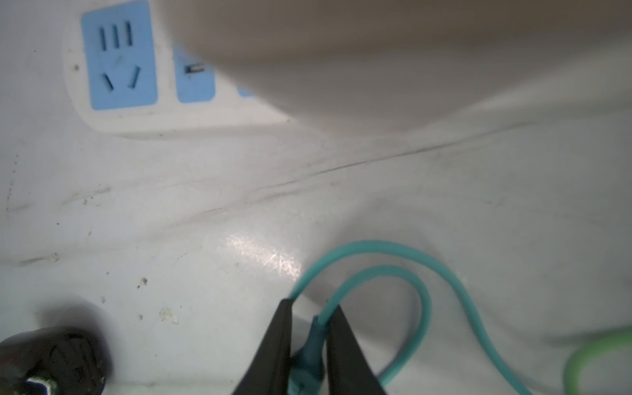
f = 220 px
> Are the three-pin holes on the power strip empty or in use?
The three-pin holes that can be seen are empty.
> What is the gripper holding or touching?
It appears to be holding part of a teal cable between its dark fingers.
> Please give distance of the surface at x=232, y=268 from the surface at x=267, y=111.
0.078 m
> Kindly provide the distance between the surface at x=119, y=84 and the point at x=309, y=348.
0.118 m
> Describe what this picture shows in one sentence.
A dark gripper is at a teal cable on a pale, marbled surface, with a white and blue power strip at the upper left, a black object at the lower left, a green curved piece at the right and a large blurry shape across the top.
